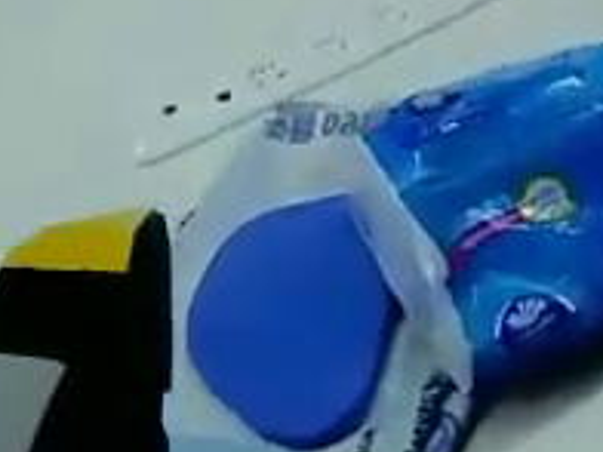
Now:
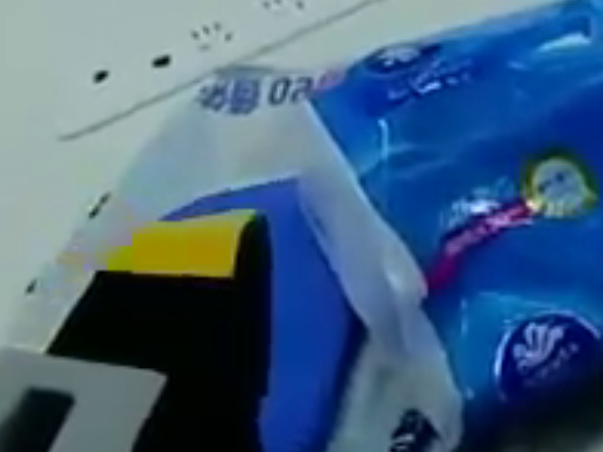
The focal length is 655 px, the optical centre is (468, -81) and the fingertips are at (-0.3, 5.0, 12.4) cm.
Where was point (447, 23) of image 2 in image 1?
[468, 70]
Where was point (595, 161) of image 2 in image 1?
[578, 181]
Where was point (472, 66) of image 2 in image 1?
[483, 110]
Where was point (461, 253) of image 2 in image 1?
[472, 248]
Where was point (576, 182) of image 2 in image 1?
[560, 196]
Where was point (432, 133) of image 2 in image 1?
[452, 161]
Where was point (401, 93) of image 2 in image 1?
[429, 132]
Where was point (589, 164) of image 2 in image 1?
[572, 183]
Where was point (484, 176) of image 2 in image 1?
[490, 192]
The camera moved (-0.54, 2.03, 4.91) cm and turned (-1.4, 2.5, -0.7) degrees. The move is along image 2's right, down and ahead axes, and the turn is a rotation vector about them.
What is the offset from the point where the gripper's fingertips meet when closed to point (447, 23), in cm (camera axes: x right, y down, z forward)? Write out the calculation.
Match in image 1: (468, 70)
Lens distortion: too large to triangulate
Depth by eye ≈ 30.3 cm
Right of the camera = (x - centre x) * depth / focal length = (447 - 468) * 30.3 / 655 = -1.0 cm
Down from the camera = (y - centre y) * depth / focal length = (23 - (-81)) * 30.3 / 655 = 4.8 cm
From the fingertips = (right, down, depth) - fingertips = (-1.0, 4.8, 30.3) - (-0.3, 5.0, 12.4) = (-0.7, -0.2, 17.9) cm
Would closing now pinch that exact spot? no
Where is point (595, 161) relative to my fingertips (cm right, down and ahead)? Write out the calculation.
Match in image 1: (578, 181)
Lens distortion: large, but it mostly cancels out here
Corrected for the turn = (578, 181) rotated by (1.4, -2.5, 0.7) degrees = (545, 162)
Shift in x = 545 - 595 = -50 px
Pixels from centre = 545 - 468 = 77 px
Depth = (focal length * move right - pixels from centre * move ahead) / shift = (655 * (-0.54) - 77 * 4.91) / (-50) = (-353.7 - 378.07) / (-50) = -731.77 / (-50) = 14.6 cm
Right of the camera ≈ 3.0 cm
Down from the camera ≈ 5.7 cm
From the fingertips = (right, down, depth) - fingertips = (3.0, 5.7, 14.6) - (-0.3, 5.0, 12.4) = (3.3, 0.7, 2.2) cm
Would closing now pinch that exact spot? no
